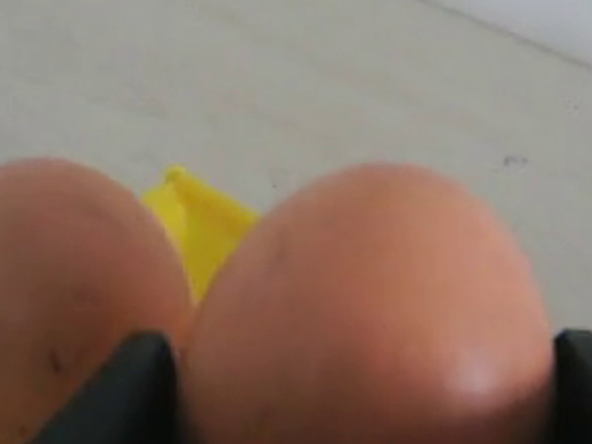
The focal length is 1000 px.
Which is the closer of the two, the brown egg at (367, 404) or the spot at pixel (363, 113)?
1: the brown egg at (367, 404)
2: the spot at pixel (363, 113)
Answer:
1
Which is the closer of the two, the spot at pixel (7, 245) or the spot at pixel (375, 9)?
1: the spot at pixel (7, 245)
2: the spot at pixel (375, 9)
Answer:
1
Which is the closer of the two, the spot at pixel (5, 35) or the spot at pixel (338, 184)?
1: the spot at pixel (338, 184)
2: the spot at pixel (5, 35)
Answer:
1
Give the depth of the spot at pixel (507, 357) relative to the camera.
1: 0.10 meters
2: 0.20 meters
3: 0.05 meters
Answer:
1
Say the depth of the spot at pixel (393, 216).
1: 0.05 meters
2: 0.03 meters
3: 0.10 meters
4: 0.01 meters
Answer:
3
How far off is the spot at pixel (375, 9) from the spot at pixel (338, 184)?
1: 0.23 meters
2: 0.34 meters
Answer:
1
